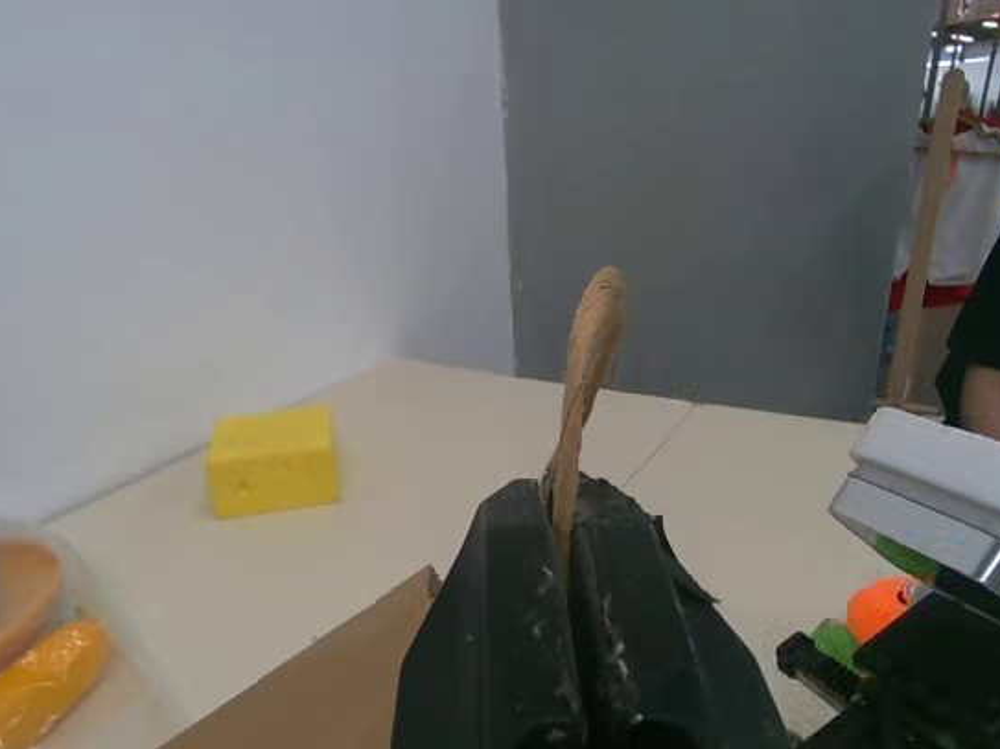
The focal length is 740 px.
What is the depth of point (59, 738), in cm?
36.7
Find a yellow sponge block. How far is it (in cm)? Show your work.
Pixel: (269, 460)
Edges: (209, 470), (335, 453)
Size in the image = sqrt((335 - 209)**2 + (470 - 453)**2) = 127 px
Physical size ~ 10.3 cm
Depth = focal length * physical size / size in the image = 740 * 10.3 / 127 = 60.0 cm
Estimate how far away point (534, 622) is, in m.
0.06
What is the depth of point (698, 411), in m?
0.77
